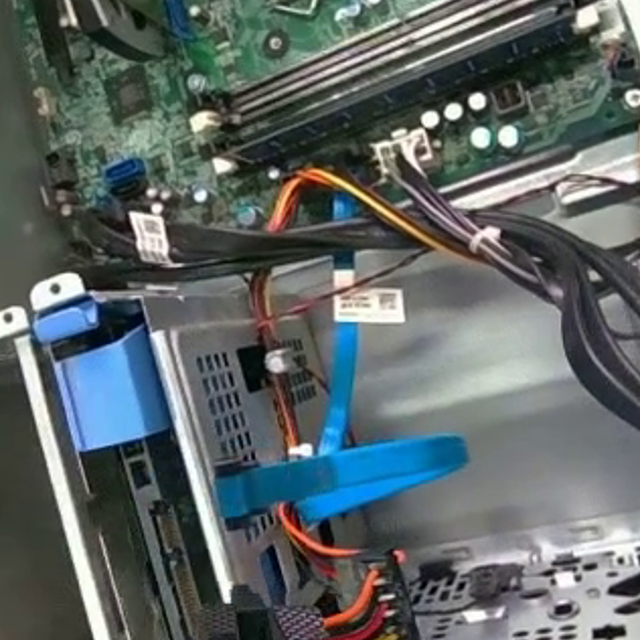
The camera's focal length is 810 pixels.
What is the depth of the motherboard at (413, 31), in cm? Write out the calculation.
Actual size: about 26.5 cm
Edges: (19, 31), (626, 31)
Size in pixels = 626 - 19 = 607 px
Distance = focal length * actual size / size in pixels = 810 * 26.5 / 607 = 35.4 cm
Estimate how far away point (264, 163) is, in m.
0.336
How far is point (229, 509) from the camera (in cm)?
22.7
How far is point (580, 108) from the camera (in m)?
0.292
